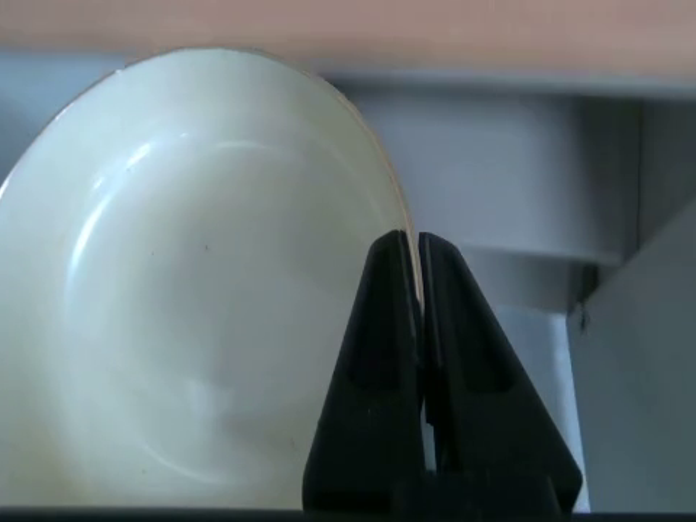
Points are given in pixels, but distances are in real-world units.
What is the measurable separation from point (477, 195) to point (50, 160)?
16.87 inches

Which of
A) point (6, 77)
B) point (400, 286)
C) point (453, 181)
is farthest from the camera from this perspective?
point (453, 181)

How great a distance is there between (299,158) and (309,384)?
0.074m

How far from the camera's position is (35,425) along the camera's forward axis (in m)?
0.161

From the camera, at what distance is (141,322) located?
177 mm

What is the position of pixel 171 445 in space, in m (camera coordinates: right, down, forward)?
(-0.059, 0.062, 0.162)

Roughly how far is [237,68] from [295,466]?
12.7cm

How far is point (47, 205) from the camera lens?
176 mm

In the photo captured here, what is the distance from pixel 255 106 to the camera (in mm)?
158

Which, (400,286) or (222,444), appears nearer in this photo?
(400,286)

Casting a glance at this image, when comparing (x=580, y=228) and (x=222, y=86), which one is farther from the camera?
(x=580, y=228)

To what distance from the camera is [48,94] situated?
371 millimetres

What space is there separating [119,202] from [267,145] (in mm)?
63

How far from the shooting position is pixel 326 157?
154mm

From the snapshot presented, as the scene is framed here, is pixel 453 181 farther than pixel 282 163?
Yes

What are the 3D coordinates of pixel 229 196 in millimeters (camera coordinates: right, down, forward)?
(-41, -23, 170)

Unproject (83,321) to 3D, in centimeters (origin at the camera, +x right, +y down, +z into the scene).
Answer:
(-9.6, 2.2, 18.0)

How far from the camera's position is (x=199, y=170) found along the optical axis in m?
0.174

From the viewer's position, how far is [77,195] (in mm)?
179

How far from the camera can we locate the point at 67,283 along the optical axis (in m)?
0.181

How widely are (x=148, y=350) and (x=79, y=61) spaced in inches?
9.50

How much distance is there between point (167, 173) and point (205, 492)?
11.0 cm

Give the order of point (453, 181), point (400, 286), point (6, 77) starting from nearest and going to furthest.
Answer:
point (400, 286) → point (6, 77) → point (453, 181)
